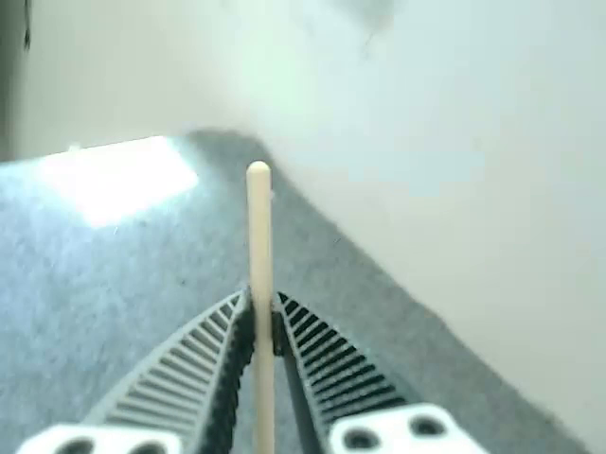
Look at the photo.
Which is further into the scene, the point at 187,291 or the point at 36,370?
In this photo, of the point at 187,291 and the point at 36,370, the more distant one is the point at 187,291.
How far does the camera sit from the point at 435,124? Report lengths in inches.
The point at 435,124 has a depth from the camera of 19.0 inches.
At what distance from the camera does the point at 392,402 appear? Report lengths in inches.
The z-distance from the camera to the point at 392,402 is 3.3 inches.
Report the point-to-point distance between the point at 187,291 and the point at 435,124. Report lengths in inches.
Straight-line distance, the point at 187,291 to the point at 435,124: 12.8 inches.
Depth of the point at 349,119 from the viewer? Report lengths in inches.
Along the camera's viewing axis, the point at 349,119 is 21.8 inches out.
